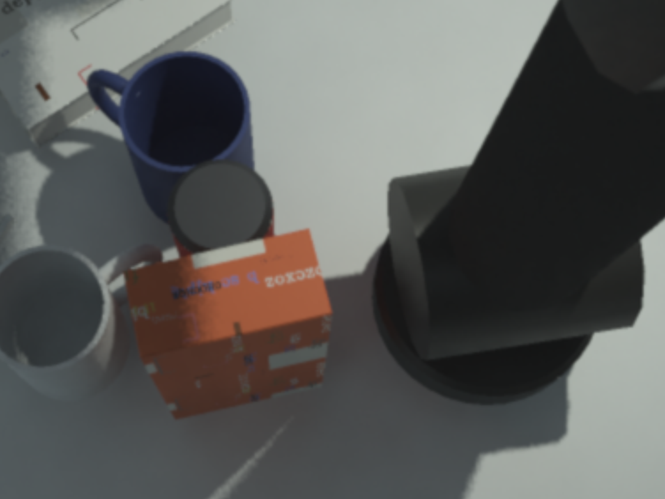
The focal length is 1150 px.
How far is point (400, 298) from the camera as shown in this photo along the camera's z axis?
0.642 m

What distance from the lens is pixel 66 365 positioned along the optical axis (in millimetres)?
587

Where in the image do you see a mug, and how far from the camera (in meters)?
(177, 119), 0.701 meters

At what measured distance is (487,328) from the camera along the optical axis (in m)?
0.569

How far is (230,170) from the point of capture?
56.9 centimetres

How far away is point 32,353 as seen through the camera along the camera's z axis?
66.9cm

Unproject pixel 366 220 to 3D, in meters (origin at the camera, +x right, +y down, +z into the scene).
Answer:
(0.021, -0.018, 0.706)

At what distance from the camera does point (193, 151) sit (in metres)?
0.712

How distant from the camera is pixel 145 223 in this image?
700 millimetres

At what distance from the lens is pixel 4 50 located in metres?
0.699
